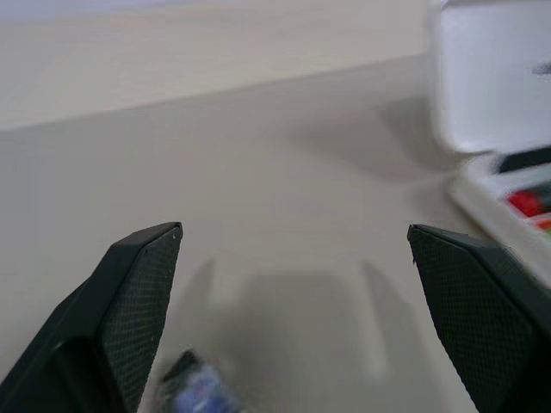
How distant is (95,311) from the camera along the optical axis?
5.9 centimetres

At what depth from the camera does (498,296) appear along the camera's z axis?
6.4cm

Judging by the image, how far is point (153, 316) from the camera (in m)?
0.078

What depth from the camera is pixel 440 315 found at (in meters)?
0.085

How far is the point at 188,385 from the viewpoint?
0.111 m

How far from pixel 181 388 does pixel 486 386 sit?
8.9 cm

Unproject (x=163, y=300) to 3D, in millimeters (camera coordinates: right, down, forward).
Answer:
(-29, 24, 86)

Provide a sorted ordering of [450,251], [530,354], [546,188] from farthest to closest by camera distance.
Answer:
[546,188], [450,251], [530,354]

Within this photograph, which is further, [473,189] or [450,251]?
[473,189]

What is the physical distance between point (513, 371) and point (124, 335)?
2.84 inches

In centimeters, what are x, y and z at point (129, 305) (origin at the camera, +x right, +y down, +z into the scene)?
(-2.9, 1.9, 6.6)

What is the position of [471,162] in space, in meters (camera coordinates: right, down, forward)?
(0.113, -0.026, 0.193)

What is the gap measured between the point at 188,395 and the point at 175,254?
0.160ft

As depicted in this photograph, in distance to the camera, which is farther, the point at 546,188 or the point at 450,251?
the point at 546,188

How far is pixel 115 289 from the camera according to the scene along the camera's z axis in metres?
0.063

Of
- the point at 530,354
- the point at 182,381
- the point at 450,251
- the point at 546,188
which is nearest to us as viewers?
the point at 530,354

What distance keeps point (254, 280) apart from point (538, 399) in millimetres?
112

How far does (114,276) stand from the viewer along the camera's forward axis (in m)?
0.066

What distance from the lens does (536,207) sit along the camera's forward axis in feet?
0.571

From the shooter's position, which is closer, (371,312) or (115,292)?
(115,292)

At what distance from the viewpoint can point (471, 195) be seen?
0.613 feet

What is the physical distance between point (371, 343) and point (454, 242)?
0.223 feet

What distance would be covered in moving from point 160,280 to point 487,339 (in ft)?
0.241
